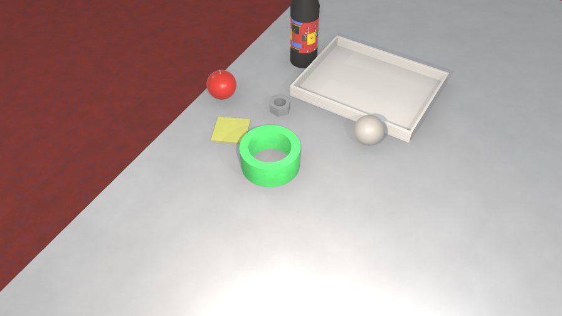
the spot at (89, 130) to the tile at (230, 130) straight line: 1.359 meters
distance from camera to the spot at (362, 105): 1.023 meters
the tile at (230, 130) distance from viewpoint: 0.978 meters
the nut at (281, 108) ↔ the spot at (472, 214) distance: 0.401 meters
